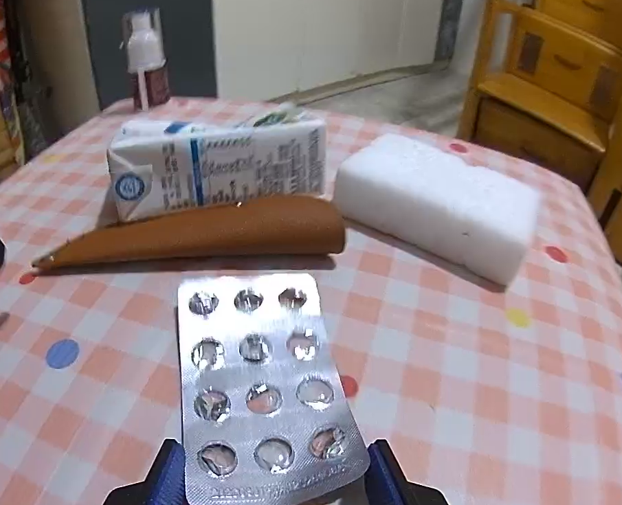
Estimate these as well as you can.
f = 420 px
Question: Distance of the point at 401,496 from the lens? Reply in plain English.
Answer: I'd say 8.4 cm.

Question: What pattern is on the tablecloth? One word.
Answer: Checkered

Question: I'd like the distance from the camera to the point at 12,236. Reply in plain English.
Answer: Its depth is about 20.3 cm.

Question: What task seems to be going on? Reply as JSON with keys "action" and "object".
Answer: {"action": "gripping", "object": "blister pack"}

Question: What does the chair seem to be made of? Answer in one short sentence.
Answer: It seems to be made of wood.

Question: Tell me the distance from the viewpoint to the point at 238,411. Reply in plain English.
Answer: Looks like 12.6 cm.

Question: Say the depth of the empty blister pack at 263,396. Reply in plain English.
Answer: The camera is 13.2 cm from the empty blister pack at 263,396.

